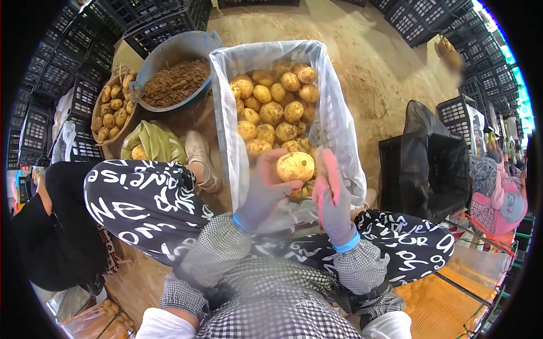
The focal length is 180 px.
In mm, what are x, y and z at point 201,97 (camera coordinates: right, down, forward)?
(-325, -332, 668)

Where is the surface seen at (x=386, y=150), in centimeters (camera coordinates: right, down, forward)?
(51.9, -10.7, 68.6)

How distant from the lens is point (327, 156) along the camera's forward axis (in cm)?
29.3

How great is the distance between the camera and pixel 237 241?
11.79 inches

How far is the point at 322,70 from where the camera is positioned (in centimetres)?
45.0

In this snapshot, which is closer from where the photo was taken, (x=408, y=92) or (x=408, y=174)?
(x=408, y=174)

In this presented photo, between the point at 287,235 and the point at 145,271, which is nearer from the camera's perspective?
the point at 287,235

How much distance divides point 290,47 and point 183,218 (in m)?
0.52

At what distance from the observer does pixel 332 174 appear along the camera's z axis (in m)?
0.29

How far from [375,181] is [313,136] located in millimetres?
379

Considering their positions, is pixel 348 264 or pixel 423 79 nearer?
pixel 348 264

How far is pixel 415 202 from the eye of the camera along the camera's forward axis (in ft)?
1.53

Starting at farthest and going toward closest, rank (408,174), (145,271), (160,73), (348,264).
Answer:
(145,271) > (160,73) > (408,174) > (348,264)

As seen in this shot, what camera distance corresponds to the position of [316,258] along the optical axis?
0.36 metres

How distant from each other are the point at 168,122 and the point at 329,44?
930mm

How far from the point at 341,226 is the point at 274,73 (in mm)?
500

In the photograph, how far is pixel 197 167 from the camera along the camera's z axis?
0.54m

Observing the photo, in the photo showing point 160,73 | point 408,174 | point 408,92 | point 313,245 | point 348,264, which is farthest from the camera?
point 408,92

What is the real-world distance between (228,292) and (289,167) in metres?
0.28

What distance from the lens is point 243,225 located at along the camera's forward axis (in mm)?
306

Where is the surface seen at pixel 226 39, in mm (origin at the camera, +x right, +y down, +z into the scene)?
(-269, -744, 736)

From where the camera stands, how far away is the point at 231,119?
18.26 inches

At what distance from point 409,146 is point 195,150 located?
2.554 feet
